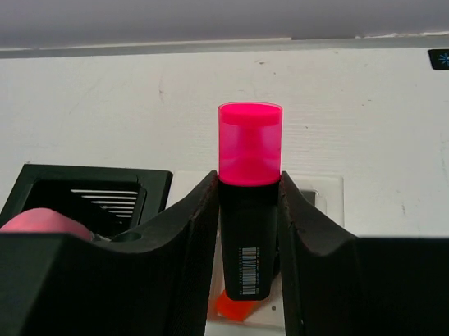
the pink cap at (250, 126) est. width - 25 mm
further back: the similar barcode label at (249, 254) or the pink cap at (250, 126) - the similar barcode label
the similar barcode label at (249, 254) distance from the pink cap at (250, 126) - 64 mm
